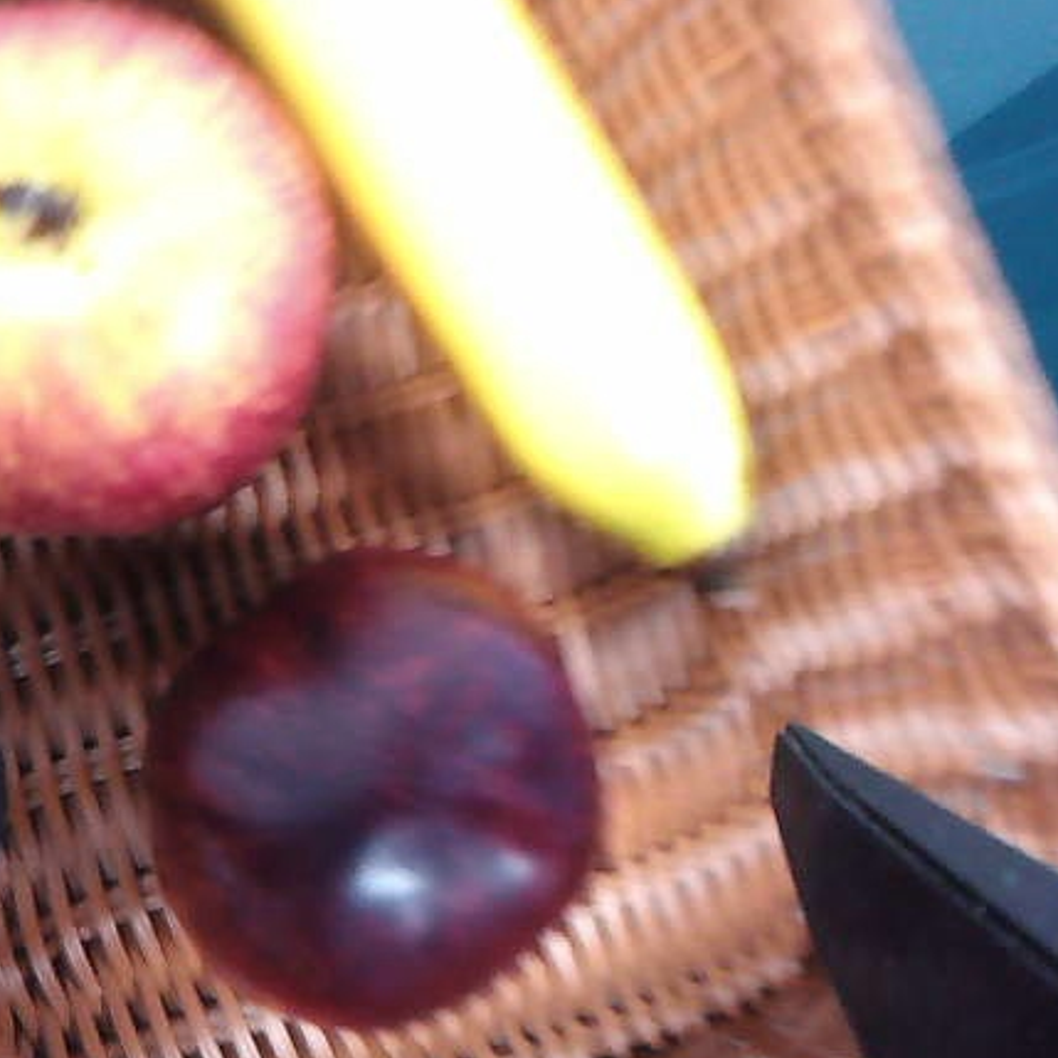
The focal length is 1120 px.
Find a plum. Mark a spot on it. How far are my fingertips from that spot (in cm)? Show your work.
Where the fingertips would meet: at (402, 763), depth ≈ 12.3 cm
Plum: at (378, 780), depth ≈ 12.7 cm
Forward = object depth - fingertip depth = 12.7 - 12.3 = 0.4 cm
Right of the fingertips ≈ -0.3 cm
Down from the fingertips ≈ 0.3 cm
Straight-line distance = sqrt(forward^2 + right^2 + down^2) = sqrt(0.4^2 + (-0.3)^2 + 0.3^2) = 0.6 cm
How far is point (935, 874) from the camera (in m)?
0.09
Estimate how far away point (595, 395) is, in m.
0.16
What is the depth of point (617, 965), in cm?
18.6
